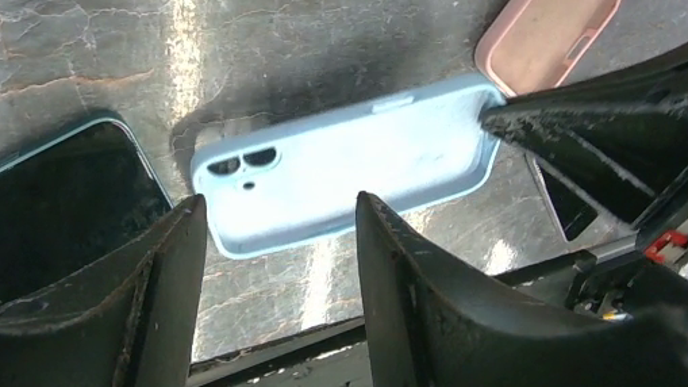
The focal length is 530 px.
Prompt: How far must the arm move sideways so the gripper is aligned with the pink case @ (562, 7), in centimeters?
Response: Just about 17.4cm to the right.

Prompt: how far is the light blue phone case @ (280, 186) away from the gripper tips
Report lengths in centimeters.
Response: Something like 11.7cm.

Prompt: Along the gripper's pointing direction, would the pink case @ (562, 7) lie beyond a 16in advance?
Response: No.

